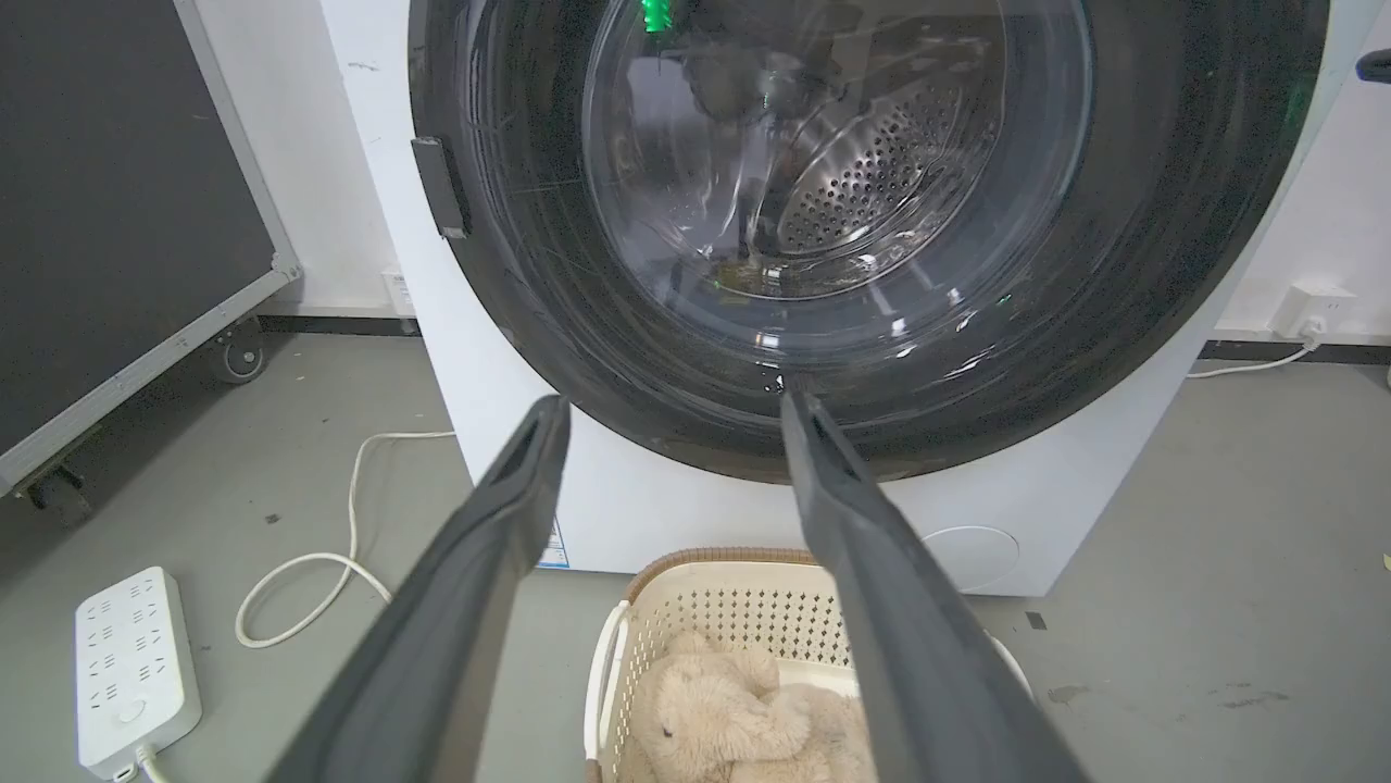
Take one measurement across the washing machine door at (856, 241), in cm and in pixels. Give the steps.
Real size ≈ 47.9 cm
Edges: (451, 241), (1248, 241)
Apparent size = 1248 - 451 = 797 px
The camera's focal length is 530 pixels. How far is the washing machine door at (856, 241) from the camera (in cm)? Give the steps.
Depth = focal length · real size / apparent size = 530 · 47.9 / 797 = 31.9 cm
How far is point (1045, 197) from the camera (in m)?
0.337
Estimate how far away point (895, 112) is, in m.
0.351
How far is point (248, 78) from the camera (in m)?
0.828
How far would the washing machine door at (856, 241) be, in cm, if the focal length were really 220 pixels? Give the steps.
Depth = focal length · real size / apparent size = 220 · 47.9 / 797 = 13.2 cm
